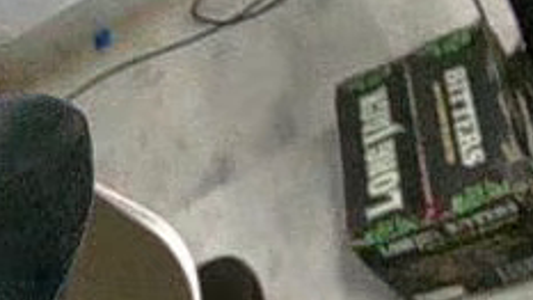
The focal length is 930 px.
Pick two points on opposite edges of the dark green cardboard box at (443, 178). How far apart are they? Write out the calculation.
Physical size: about 25.1 cm
Opposite edges: (403, 57), (480, 289)
Size in the image = sqrt((480 - 403)^2 + (289 - 57)^2) = 244 px
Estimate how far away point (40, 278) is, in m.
0.087
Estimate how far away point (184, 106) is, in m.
1.313
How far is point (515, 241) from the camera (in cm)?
88.6
